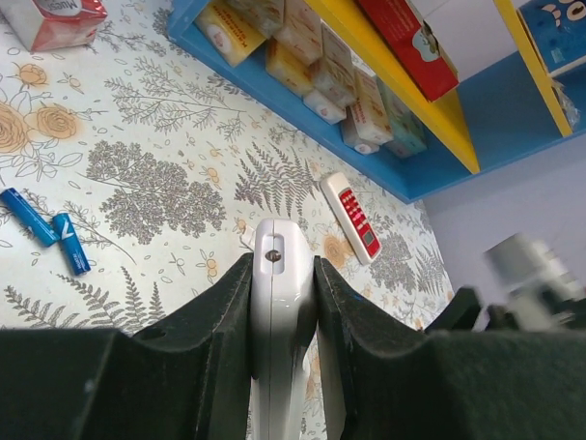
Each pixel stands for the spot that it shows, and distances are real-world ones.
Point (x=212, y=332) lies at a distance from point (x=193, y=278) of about 10 inches.
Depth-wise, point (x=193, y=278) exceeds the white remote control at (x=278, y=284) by 8 inches.
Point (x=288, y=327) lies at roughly 4 inches from the camera.
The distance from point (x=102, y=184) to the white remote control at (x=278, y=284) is 9 inches.
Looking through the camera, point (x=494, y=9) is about 31 inches away.
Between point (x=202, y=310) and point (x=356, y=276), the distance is 17 inches.
